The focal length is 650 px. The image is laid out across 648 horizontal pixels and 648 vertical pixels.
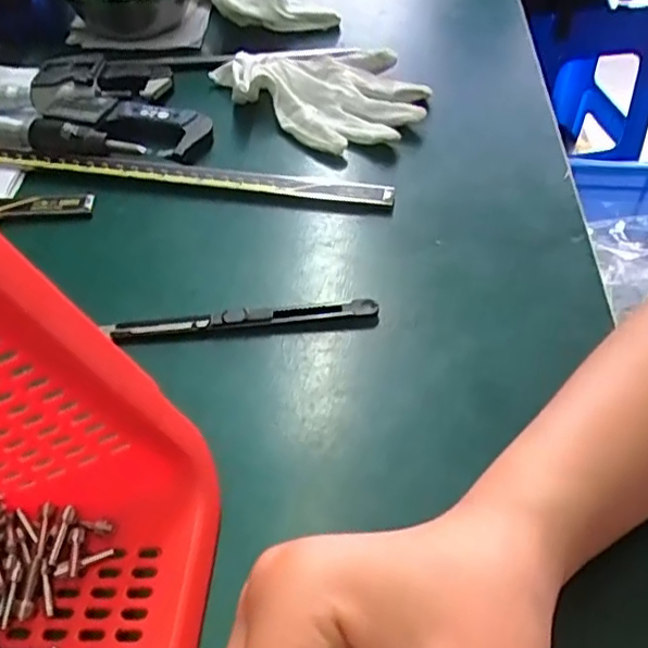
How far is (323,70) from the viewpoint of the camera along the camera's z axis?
455 millimetres

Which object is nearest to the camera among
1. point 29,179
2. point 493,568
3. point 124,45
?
point 493,568

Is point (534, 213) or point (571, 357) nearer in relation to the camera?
point (571, 357)

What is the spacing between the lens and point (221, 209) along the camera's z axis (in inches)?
15.67

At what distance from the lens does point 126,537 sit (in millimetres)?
257

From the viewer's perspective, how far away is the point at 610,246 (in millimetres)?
732

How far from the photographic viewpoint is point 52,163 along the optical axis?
0.410m

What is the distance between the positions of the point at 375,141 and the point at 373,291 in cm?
12.7

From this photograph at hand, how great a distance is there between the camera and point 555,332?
0.332 metres

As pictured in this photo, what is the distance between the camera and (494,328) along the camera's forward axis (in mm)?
337

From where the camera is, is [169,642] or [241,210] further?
[241,210]

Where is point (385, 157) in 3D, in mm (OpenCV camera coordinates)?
(41, -111, 430)

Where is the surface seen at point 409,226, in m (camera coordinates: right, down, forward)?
(0.051, -0.058, 0.390)

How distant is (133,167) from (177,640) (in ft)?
0.929

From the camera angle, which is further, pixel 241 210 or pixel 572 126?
pixel 572 126

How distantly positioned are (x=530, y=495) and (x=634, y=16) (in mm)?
1067

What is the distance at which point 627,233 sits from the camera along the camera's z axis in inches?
29.05

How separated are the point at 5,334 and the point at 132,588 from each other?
11.0 cm

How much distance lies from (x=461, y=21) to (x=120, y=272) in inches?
13.50

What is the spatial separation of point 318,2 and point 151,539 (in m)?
0.535

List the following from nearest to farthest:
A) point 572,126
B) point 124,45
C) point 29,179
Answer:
point 29,179
point 124,45
point 572,126

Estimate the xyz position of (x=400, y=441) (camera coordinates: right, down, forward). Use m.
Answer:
(0.035, 0.055, 0.301)

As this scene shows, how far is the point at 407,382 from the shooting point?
32.1 centimetres
